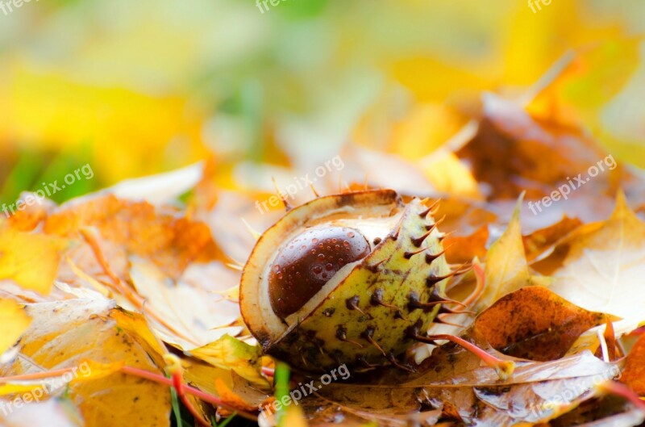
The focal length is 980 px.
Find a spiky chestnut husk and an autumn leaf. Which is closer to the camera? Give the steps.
Spiky chestnut husk: pixel (355, 286), depth ≈ 23.7 cm
Autumn leaf: pixel (138, 230), depth ≈ 31.0 cm
Compare the depths: 23.7 < 31.0
Answer: spiky chestnut husk
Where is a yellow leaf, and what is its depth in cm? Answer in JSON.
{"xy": [507, 265], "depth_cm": 26.0}
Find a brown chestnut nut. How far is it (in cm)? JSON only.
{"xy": [311, 265], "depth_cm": 24.4}
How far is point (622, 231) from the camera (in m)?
0.28
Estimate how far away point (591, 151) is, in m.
0.36
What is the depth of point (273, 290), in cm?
25.0
